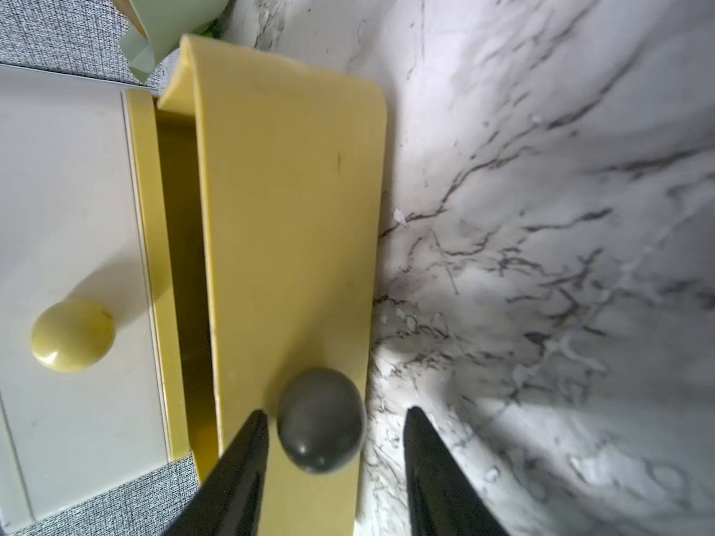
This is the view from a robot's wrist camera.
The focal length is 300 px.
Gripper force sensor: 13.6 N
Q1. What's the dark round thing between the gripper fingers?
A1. A knob

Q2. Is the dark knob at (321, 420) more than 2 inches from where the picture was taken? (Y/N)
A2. Y

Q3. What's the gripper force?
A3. The gripper force is 13.6 N.

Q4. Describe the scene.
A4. A gripper's two black fingers reach toward a dark knob on a yellow panel. To the left is a white panel with a yellow knob, and to the right is a white and grey marbled surface. Part of a pale green object shows at the top, and a grey woven-looking material is visible at the left edge.

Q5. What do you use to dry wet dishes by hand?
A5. A dish towel

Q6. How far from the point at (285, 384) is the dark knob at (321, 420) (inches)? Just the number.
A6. 0.7

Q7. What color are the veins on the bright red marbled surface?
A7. The surface is white, with grey veins.

